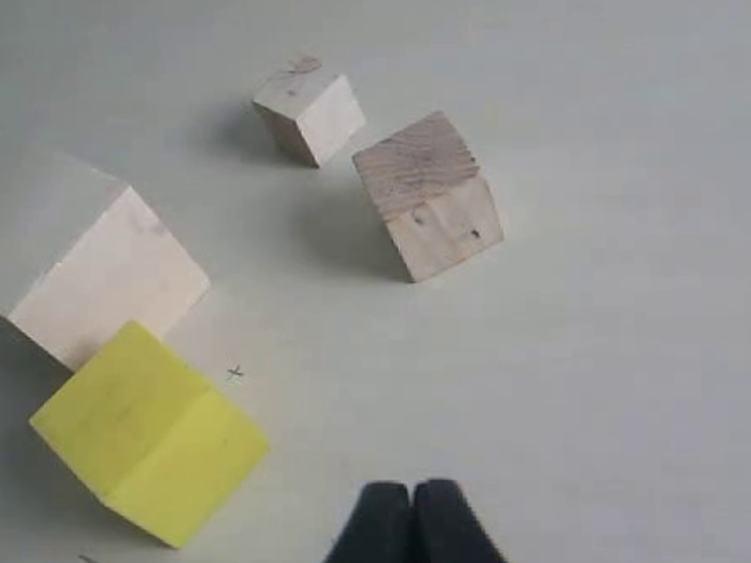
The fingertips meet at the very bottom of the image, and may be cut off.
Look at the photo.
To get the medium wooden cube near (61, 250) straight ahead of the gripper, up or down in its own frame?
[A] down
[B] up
[A] down
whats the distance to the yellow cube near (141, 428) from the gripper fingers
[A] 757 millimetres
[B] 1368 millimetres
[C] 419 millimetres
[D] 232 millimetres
[D] 232 millimetres
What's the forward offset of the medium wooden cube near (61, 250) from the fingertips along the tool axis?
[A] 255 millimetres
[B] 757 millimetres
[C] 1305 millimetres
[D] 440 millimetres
[A] 255 millimetres
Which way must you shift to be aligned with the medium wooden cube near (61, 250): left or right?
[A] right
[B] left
[B] left
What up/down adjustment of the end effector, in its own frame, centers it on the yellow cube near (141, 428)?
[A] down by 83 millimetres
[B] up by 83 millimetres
[A] down by 83 millimetres
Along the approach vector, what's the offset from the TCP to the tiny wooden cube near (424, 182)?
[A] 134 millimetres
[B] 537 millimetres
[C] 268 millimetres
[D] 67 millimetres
[C] 268 millimetres
